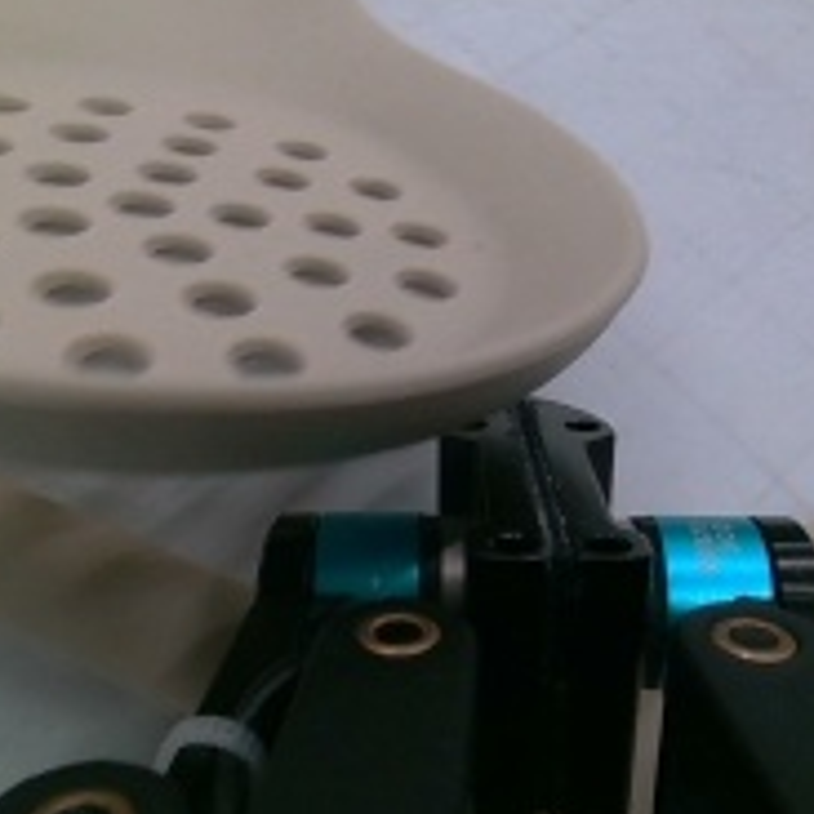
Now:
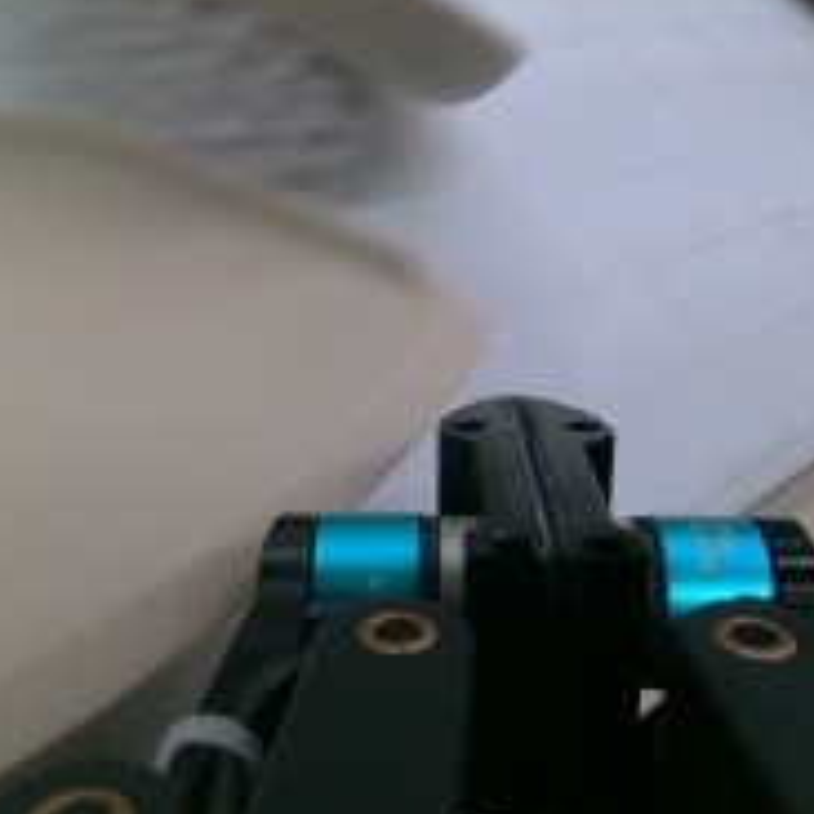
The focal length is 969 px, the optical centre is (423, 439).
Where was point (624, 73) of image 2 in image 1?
[760, 14]
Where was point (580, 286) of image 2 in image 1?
[766, 474]
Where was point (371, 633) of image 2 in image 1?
on the gripper
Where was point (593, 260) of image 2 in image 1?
[777, 412]
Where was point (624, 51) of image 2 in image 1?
out of view
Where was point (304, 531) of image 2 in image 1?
on the gripper
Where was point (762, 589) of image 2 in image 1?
on the gripper
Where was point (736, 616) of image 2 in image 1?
on the gripper
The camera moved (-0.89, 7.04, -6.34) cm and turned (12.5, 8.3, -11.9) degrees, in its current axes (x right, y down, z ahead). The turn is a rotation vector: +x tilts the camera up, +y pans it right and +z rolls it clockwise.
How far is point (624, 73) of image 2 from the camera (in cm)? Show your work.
Same point in image 1: (760, 14)
Lens distortion: small
With the camera's turn undone = (760, 14) rotated by (-12.5, -8.3, 11.9) degrees = (646, 314)
Shift in y = 314 − 73 = 241 px
Pixels from centre = 314 − 439 = -125 px
Depth = (focal length × move down − pixels from centre × move ahead) ÷ shift = (969 × 7.04 − (-125) × (-6.34)) ÷ 241 = (6821.76 − 792.5) ÷ 241 = 6029.26 ÷ 241 = 25.0 cm
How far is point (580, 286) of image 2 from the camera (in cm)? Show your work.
Same point in image 1: (766, 474)
Lens distortion: small
With the camera's turn undone = (766, 474) rotated by (-12.5, -8.3, 11.9) degrees = (589, 741)
Shift in y = 741 − 286 = 455 px
Pixels from centre = 741 − 439 = 302 px
Depth = (focal length × move down − pixels from centre × move ahead) ÷ shift = (969 × 7.04 − 302 × (-6.34)) ÷ 455 = (6821.76 − (-1914.68)) ÷ 455 = 8736.44 ÷ 455 = 19.2 cm
